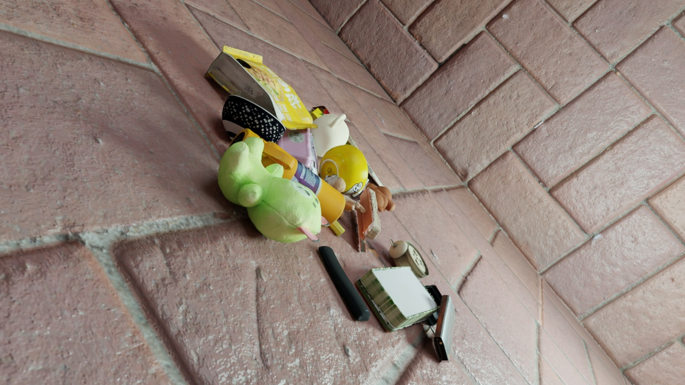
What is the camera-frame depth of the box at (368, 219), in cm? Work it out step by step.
Edges: (361, 193), (365, 251)
Real size across the view ~ 12.9 cm
Apparent size = sqrt((365 - 361)**2 + (251 - 193)**2) = 58 px
Focal length ~ 490 px
Distance from the camera = focal length * real size / apparent size = 490 * 12.9 / 58 = 109.0 cm
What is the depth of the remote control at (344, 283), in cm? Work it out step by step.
Edges: (322, 246), (364, 321)
Real size across the view ~ 15.0 cm
Apparent size = sqrt((364 - 322)**2 + (321 - 246)**2) = 86 px
Distance from the camera = focal length * real size / apparent size = 490 * 15.0 / 86 = 85.5 cm
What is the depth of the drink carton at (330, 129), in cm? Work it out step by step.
Edges: (310, 131), (349, 131)
Real size across the view ~ 10.2 cm
Apparent size = 349 - 310 = 39 px
Distance from the camera = focal length * real size / apparent size = 490 * 10.2 / 39 = 128.2 cm
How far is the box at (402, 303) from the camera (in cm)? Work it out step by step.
Edges: (374, 268), (410, 325)
Real size across the view ~ 13.3 cm
Apparent size = sqrt((410 - 374)**2 + (325 - 268)**2) = 67 px
Distance from the camera = focal length * real size / apparent size = 490 * 13.3 / 67 = 97.3 cm
